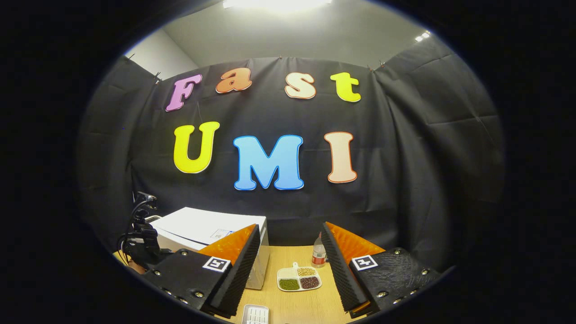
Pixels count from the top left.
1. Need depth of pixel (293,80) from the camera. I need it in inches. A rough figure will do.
28 in
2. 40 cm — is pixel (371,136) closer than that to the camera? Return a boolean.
False
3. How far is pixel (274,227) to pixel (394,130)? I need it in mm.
922 mm
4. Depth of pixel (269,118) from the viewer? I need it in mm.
688 mm
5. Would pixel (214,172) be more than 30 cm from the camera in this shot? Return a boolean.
True
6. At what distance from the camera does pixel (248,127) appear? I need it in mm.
677 mm
